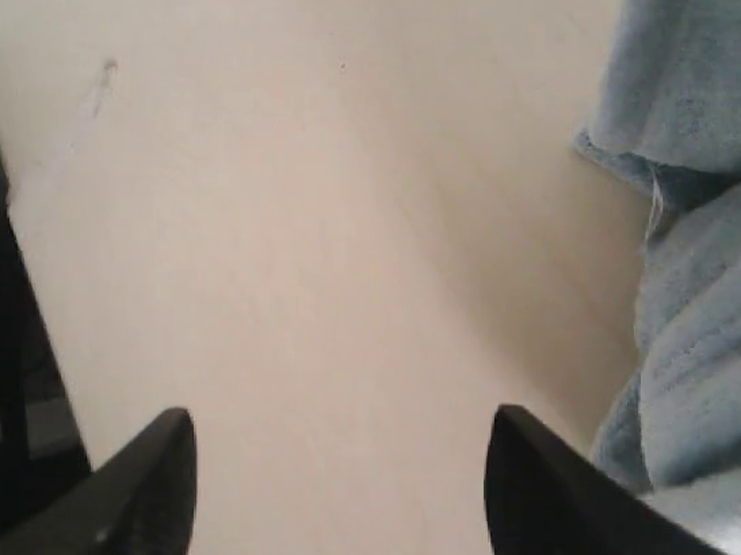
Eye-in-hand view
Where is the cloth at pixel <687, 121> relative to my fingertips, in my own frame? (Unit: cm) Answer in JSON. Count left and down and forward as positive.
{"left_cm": -12.7, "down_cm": -4.0, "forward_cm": 14.8}
